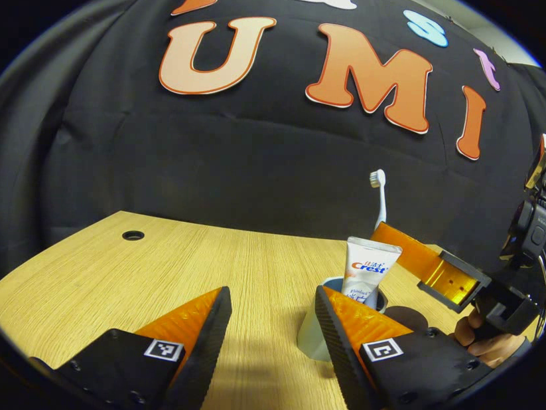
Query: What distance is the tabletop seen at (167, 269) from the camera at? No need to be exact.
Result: 364 millimeters
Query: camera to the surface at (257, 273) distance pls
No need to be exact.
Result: 415 millimeters
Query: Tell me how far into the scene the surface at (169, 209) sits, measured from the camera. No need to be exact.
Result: 575 millimeters
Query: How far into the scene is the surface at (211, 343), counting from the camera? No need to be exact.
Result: 84 millimeters
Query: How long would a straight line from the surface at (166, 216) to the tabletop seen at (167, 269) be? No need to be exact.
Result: 275 millimeters
